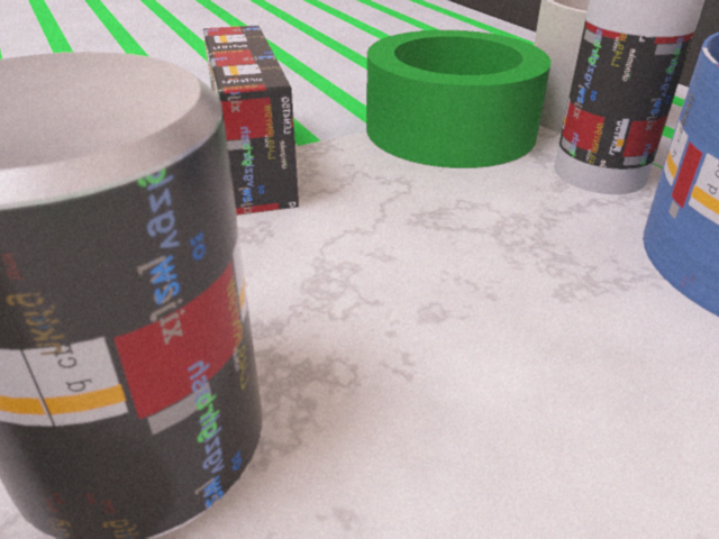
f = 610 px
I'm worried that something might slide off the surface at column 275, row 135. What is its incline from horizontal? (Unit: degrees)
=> 90 degrees
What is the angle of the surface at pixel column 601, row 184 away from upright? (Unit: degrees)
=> 0 degrees
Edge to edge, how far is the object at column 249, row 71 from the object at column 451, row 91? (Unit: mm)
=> 58mm
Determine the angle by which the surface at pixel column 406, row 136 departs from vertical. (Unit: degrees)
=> 0 degrees
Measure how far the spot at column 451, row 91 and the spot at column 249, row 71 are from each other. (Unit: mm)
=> 105mm
